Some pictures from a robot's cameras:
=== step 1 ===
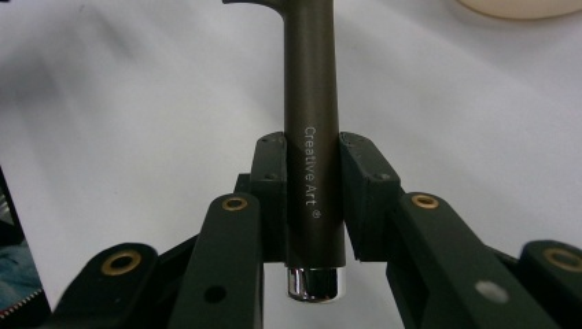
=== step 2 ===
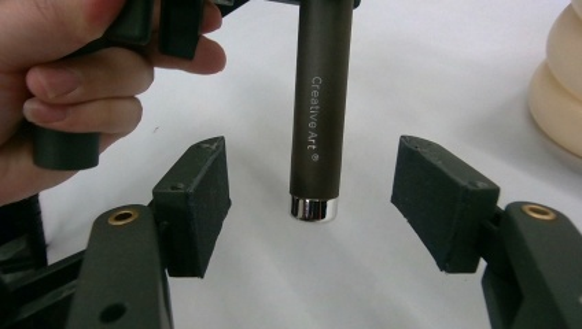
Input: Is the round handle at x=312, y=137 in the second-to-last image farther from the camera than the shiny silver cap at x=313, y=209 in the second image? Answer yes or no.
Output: No
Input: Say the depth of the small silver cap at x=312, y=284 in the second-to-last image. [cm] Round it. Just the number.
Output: 8
